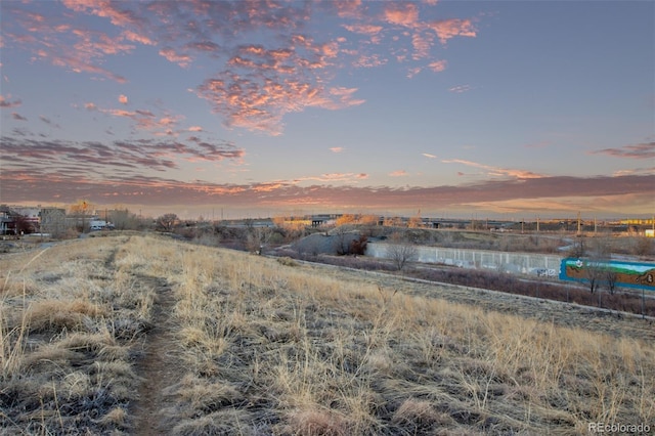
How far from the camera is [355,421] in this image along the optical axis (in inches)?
139

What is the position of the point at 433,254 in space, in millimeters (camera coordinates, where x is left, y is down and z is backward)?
(-16551, 5677, -58281)

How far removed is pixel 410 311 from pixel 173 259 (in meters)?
13.4

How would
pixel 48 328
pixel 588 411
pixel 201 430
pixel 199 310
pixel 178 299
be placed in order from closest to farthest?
pixel 201 430, pixel 588 411, pixel 48 328, pixel 199 310, pixel 178 299

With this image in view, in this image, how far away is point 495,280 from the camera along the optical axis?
3597 centimetres

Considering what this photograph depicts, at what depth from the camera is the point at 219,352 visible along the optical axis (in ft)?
16.9

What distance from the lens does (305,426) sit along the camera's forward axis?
3410mm

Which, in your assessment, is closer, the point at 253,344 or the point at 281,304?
the point at 253,344

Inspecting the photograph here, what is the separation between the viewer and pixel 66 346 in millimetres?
4973

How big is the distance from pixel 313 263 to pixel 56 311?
42534mm

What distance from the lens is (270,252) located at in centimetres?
6444

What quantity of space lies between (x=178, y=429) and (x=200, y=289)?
6230 mm

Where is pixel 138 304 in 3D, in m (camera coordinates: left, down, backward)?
(3.83, 1.75, -7.56)

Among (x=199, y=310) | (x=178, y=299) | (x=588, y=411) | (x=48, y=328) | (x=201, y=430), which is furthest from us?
(x=178, y=299)

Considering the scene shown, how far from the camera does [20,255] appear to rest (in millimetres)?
36312

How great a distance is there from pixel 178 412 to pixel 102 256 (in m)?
19.7

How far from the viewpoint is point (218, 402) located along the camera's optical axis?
396 centimetres

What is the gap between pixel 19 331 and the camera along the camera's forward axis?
552cm

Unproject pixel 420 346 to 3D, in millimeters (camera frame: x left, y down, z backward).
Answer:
(-1538, 2133, -6195)

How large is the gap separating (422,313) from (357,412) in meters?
7.71

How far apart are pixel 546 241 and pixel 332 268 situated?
4110cm

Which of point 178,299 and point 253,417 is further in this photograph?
point 178,299

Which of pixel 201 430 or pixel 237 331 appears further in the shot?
pixel 237 331
